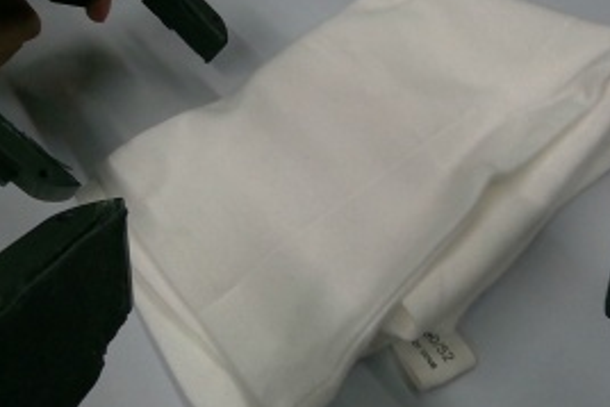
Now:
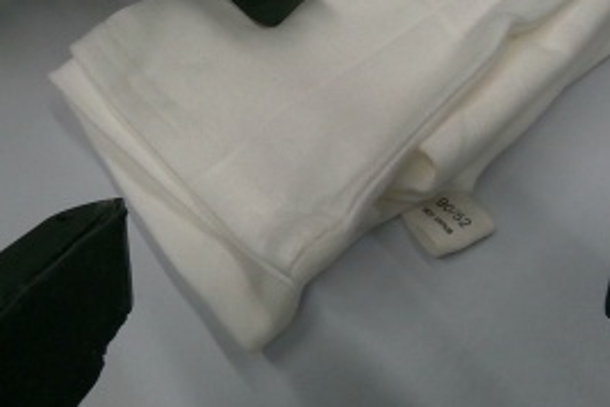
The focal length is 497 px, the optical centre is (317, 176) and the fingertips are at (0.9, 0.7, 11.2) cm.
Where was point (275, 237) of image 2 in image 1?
[273, 385]
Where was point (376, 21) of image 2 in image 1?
[371, 154]
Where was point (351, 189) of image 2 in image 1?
[341, 340]
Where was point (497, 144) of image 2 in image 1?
[476, 291]
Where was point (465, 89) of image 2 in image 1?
[449, 240]
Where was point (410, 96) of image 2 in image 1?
[399, 237]
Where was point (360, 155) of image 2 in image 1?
[352, 300]
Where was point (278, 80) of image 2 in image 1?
[280, 213]
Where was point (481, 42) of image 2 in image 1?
[465, 187]
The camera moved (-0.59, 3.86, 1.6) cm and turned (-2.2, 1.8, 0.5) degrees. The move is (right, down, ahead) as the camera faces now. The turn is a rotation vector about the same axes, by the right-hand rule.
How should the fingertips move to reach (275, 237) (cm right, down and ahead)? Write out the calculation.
In image 1: (273, 385)
Lens distortion: small
Without the rotation = (273, 385) rotated by (2.2, -1.8, -0.5) degrees = (260, 364)
Shift in y = 364 - 237 = 127 px
Pixels from centre = 364 - 176 = 188 px
Depth = (focal length * move down - pixels from centre * move ahead) / shift = (497 * 3.86 - 188 * 1.6) / 127 = (1918.42 - 300.8) / 127 = 1617.62 / 127 = 12.7 cm
Right of the camera = (x - centre x) * depth / focal length = (275 - 317) * 12.7 / 497 = -1.1 cm
Down from the camera = (y - centre y) * depth / focal length = (237 - 176) * 12.7 / 497 = 1.6 cm
From the fingertips = (right, down, depth) - fingertips = (-1.1, 1.6, 12.7) - (0.9, 0.7, 11.2) = (-2.0, 0.9, 1.5) cm
Between the fingers? maybe
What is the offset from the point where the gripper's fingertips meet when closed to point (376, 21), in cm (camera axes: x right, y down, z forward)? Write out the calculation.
In image 1: (371, 154)
Lens distortion: small
Without the rotation = (371, 154) rotated by (2.2, -1.8, -0.5) degrees = (355, 135)
Shift in y = 135 - 21 = 114 px
Pixels from centre = 135 - 176 = -41 px
Depth = (focal length * move down - pixels from centre * move ahead) / shift = (497 * 3.86 - (-41) * 1.6) / 114 = (1918.42 - (-65.6)) / 114 = 1984.02 / 114 = 17.4 cm
Right of the camera = (x - centre x) * depth / focal length = (376 - 317) * 17.4 / 497 = 2.1 cm
Down from the camera = (y - centre y) * depth / focal length = (21 - 176) * 17.4 / 497 = -5.4 cm
From the fingertips = (right, down, depth) - fingertips = (2.1, -5.4, 17.4) - (0.9, 0.7, 11.2) = (1.2, -6.1, 6.2) cm
Between the fingers? no
